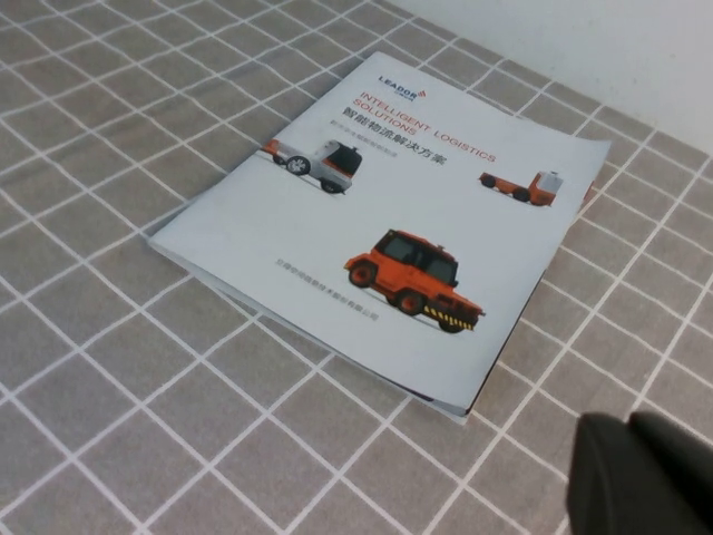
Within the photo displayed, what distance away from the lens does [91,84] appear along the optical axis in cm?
50.4

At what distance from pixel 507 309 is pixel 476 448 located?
0.326ft

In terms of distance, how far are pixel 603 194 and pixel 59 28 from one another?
1.461 feet

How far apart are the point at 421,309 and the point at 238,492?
153 millimetres

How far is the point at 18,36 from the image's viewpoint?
0.528 meters

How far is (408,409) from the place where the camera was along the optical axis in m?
0.364

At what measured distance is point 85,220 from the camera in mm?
418

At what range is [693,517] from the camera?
0.083 meters

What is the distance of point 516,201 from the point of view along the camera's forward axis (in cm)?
48.9

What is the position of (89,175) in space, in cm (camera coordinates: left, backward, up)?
(17.2, -44.3, 6.9)

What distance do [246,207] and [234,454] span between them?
0.172 m

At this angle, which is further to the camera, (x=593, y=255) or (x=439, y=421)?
(x=593, y=255)

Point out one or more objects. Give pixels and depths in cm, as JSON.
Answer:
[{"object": "whole book", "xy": [390, 223], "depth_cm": 45.4}]

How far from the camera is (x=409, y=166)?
498 millimetres

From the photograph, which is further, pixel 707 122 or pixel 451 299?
pixel 707 122

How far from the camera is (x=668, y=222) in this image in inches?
19.83

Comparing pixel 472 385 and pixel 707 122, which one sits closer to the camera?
pixel 472 385

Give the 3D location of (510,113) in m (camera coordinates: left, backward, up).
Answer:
(-0.131, -0.568, 0.141)
